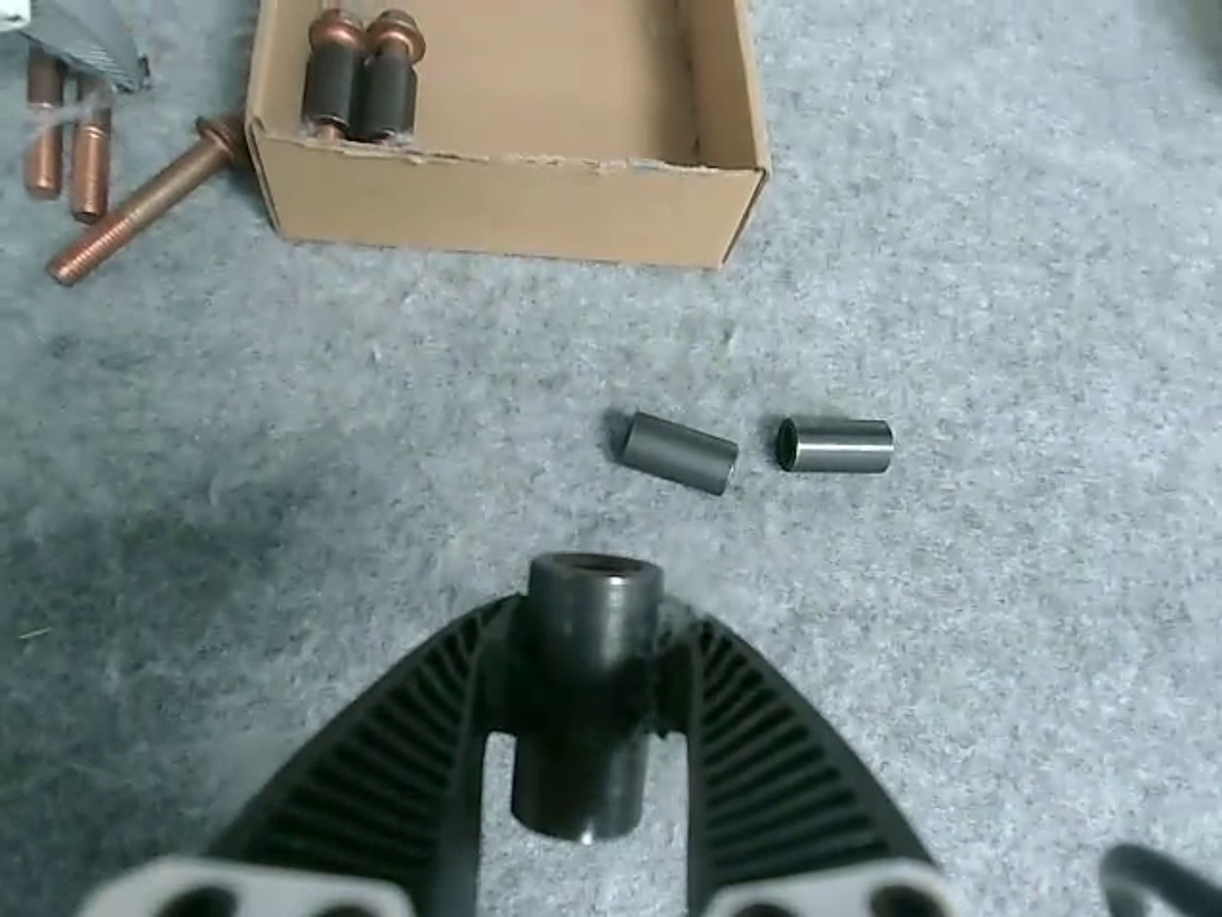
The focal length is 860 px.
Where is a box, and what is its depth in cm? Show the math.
Location: (506, 182)
Edges: (247, 133), (766, 133)
Span in the image = 766 - 247 = 519 px
True span ~ 15.2 cm
Distance from the camera = focal length * true span / span in the image = 860 * 15.2 / 519 = 25.2 cm
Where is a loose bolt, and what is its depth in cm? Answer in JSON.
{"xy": [144, 191], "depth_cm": 26.7}
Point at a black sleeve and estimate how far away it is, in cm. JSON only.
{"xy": [594, 717], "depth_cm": 10.7}
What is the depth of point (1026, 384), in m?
0.32
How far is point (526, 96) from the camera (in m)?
0.33
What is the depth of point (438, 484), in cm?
25.9
